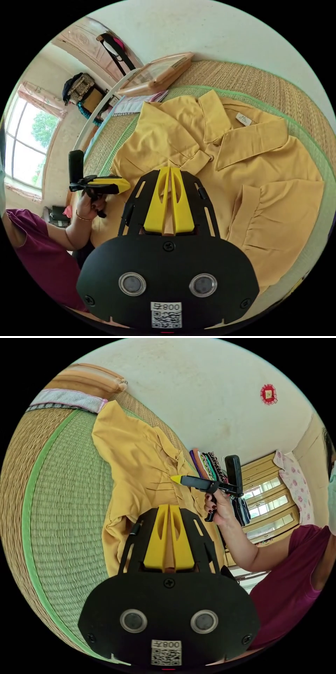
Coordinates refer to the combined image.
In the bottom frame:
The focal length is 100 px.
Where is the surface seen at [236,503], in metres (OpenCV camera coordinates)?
(1.058, -0.075, 1.325)

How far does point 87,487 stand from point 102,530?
6.6 centimetres

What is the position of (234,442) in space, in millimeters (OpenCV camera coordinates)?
(870, -872, 945)

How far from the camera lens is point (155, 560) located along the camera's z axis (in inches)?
2.50

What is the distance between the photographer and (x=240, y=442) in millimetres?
950

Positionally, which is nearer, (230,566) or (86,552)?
(86,552)

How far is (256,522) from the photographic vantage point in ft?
4.930

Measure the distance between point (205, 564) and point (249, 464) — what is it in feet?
7.969

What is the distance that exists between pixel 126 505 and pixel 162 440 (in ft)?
1.126

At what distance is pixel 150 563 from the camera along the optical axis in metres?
0.062

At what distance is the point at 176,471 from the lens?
38.8 centimetres

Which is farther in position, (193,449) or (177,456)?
(193,449)

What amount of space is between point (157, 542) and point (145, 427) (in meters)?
0.381

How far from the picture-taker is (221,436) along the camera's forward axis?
2.751 feet

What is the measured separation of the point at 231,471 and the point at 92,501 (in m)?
0.308

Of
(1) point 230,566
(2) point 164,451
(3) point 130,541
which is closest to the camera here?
(3) point 130,541

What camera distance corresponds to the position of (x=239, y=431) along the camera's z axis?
0.759 metres

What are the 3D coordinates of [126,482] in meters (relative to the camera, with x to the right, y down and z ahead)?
(-0.058, -0.035, 0.123)

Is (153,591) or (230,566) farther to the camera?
(230,566)

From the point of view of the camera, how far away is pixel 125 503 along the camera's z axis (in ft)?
0.390

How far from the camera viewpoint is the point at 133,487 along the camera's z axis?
0.129m

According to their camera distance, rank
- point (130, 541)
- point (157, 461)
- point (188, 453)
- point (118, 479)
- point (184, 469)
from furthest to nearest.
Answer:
1. point (188, 453)
2. point (184, 469)
3. point (157, 461)
4. point (118, 479)
5. point (130, 541)

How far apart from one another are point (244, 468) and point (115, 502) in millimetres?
2376
